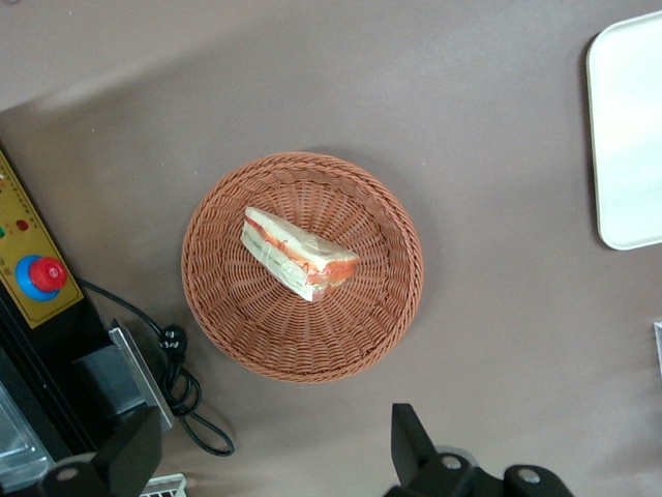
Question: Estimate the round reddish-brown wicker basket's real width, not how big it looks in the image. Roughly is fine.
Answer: The round reddish-brown wicker basket: about 288 mm.

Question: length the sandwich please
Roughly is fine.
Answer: Around 140 mm long.

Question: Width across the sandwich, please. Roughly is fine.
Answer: Maybe 68 mm.

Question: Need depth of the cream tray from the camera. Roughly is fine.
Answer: 479 mm from the camera.

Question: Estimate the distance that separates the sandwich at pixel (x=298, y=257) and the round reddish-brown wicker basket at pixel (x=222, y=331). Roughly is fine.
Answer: Just about 150 mm.

